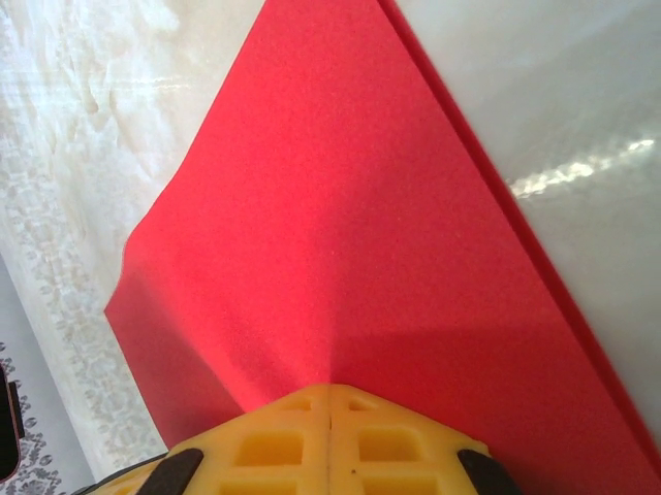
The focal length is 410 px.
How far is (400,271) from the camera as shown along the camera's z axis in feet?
0.22

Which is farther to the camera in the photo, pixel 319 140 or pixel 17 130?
pixel 17 130

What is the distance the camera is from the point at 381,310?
73 mm

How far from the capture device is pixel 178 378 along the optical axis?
163 millimetres

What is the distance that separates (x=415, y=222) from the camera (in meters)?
0.06

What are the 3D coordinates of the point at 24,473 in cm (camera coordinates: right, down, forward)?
(-41.8, 30.3, 54.9)

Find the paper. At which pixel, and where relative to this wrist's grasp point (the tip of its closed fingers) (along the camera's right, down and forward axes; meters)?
(351,227), offset (0.003, -0.040, -0.021)

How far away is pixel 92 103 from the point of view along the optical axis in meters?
0.15

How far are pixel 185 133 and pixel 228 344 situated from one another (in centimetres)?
6.1

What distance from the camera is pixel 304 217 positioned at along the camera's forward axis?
81mm

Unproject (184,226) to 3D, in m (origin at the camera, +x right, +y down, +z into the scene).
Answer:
(-0.043, -0.008, 0.120)

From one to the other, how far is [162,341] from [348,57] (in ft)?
0.46

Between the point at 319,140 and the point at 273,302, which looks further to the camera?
the point at 273,302

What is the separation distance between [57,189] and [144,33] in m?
0.15

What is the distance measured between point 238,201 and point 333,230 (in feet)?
0.10

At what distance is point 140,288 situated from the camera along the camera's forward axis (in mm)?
162

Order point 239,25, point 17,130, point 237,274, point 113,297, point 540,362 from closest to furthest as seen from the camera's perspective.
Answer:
1. point 540,362
2. point 239,25
3. point 237,274
4. point 113,297
5. point 17,130

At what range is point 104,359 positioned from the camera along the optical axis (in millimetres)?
265
